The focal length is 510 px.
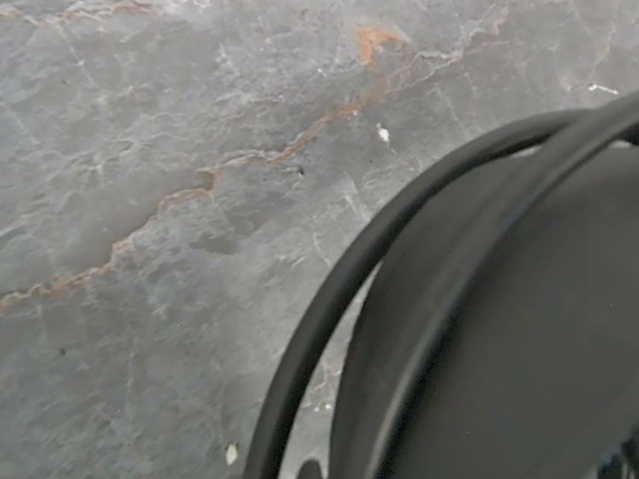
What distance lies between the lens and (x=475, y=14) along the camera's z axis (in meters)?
0.175

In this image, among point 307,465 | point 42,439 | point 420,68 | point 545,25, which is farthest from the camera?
point 545,25

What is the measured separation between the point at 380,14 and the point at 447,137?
0.044 meters

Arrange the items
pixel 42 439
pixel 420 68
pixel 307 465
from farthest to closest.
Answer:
pixel 420 68, pixel 42 439, pixel 307 465

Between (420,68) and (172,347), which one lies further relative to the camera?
(420,68)

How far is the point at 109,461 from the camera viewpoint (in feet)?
0.395

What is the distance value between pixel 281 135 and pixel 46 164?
5.9 cm

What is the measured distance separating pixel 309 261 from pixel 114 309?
1.96 inches

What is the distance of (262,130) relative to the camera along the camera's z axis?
14.2 cm

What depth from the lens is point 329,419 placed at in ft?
0.453

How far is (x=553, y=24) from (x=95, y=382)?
19.0 cm

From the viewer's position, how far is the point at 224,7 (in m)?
0.143

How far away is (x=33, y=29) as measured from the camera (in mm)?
125

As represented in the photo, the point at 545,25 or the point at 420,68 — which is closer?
the point at 420,68

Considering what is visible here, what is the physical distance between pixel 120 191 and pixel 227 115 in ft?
0.110

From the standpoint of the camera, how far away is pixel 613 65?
19.5cm

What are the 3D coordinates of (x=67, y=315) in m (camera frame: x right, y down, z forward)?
(-0.057, 0.016, 0.121)

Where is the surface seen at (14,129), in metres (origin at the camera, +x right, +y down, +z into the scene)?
(-0.071, -0.025, 0.121)

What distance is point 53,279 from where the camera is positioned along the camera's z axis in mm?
121

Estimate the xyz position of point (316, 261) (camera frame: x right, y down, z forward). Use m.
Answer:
(-0.001, 0.005, 0.143)

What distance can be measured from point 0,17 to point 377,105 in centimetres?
10.2

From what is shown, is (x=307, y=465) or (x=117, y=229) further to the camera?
(x=117, y=229)

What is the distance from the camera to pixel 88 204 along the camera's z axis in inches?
4.91
